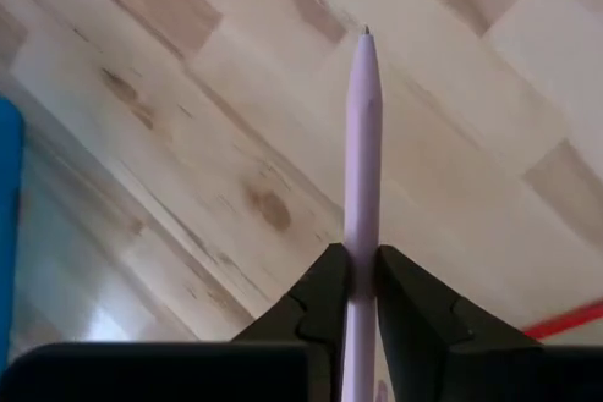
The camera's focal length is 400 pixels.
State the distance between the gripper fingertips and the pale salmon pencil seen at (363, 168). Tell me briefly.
The pale salmon pencil seen at (363, 168) lies roughly 2.9 cm from the fingertips.

